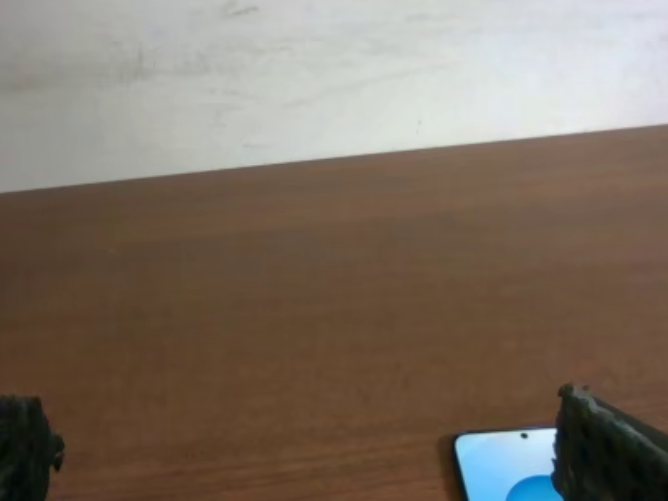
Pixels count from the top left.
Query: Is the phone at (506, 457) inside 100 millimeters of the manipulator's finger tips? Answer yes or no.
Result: No.
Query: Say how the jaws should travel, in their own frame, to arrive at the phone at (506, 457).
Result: Right by 99 millimeters, down by 143 millimeters, forward by 119 millimeters.
